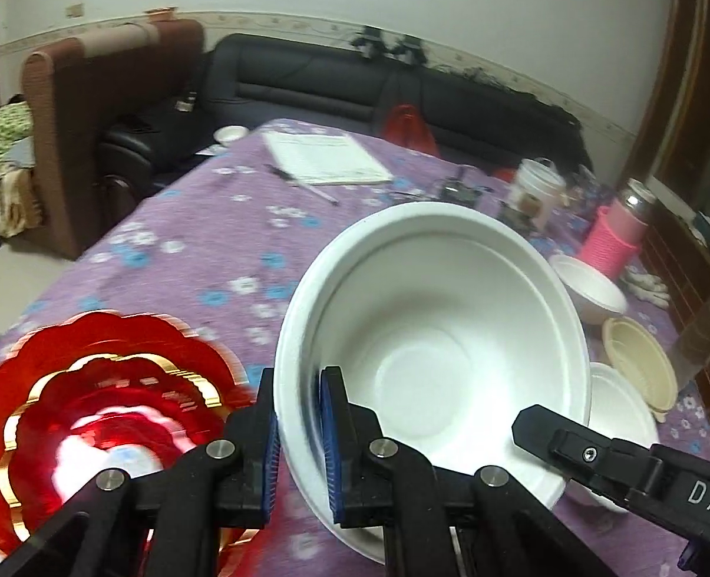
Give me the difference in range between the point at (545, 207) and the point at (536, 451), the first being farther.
about 41 centimeters
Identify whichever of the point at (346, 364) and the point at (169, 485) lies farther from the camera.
the point at (346, 364)
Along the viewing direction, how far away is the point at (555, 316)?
about 14 centimeters
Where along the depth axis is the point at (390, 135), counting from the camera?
about 103 centimeters
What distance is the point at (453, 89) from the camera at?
about 135 centimeters
